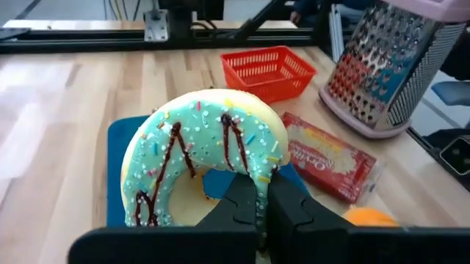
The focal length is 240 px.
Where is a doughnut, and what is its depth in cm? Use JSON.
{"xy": [214, 129], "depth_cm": 8.9}
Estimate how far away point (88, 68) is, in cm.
46.5
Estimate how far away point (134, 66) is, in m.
0.486
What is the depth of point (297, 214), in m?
0.064
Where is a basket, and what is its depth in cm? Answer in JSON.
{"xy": [266, 72], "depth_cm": 50.4}
